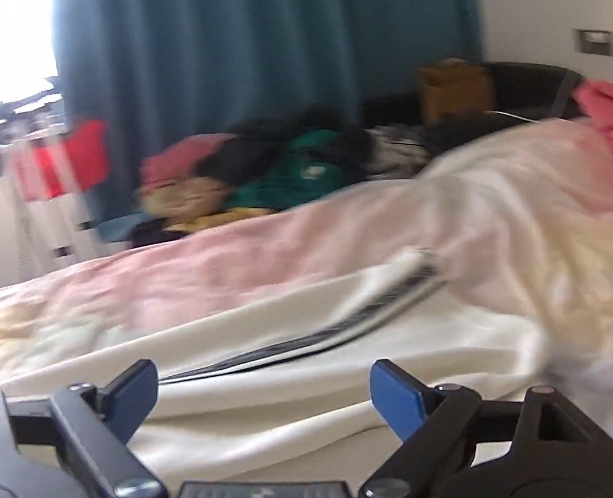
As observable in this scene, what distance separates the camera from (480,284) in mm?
455

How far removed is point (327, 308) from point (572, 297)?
277mm

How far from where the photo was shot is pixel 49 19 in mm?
1225

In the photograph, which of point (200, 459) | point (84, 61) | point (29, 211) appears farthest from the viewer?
point (84, 61)

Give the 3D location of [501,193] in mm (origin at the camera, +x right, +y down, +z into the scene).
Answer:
(285, -82, 578)

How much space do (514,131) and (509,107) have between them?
0.825 m

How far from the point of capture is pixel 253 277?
53.3cm

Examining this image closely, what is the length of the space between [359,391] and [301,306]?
151 mm

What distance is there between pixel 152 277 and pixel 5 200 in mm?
1453

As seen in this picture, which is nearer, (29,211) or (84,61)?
(29,211)

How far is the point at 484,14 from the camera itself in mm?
1590

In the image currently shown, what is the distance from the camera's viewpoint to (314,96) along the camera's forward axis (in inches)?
62.73

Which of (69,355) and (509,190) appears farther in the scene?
(509,190)

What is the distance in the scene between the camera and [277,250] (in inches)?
22.40

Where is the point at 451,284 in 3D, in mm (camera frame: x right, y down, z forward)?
(164, 38, 464)

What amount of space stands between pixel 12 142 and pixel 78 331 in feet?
2.910

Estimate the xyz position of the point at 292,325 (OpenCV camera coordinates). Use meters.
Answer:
(-0.015, 0.081, 0.448)

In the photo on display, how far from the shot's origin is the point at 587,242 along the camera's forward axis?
0.470 m

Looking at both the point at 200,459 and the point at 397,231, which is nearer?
the point at 200,459

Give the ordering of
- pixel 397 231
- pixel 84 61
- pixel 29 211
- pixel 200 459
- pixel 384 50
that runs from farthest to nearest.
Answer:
pixel 384 50 > pixel 84 61 > pixel 29 211 > pixel 397 231 > pixel 200 459

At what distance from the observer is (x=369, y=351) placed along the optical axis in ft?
1.312

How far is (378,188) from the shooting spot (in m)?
0.637

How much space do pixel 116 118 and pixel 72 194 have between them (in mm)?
388
